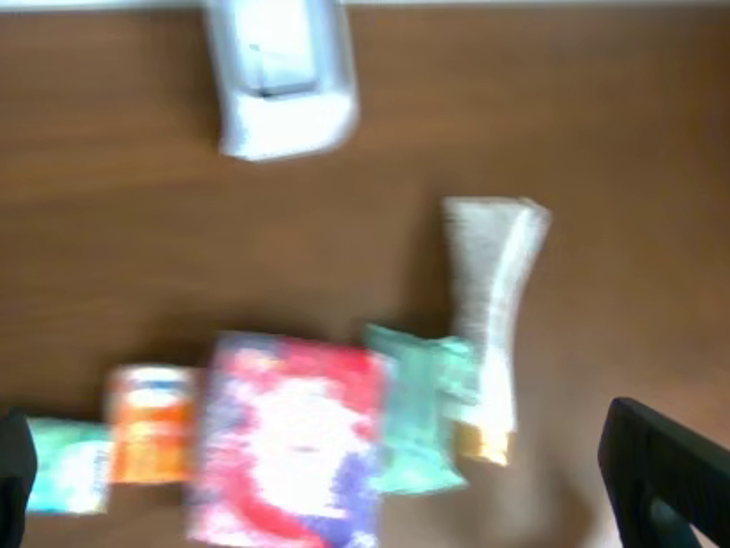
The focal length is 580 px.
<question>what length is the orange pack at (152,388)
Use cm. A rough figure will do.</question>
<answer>8</answer>
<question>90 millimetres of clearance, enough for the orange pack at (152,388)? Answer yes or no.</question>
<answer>yes</answer>
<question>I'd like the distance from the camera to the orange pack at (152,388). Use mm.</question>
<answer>393</answer>
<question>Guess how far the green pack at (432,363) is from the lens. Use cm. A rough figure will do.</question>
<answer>45</answer>
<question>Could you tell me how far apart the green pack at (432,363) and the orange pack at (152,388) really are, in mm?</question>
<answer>212</answer>
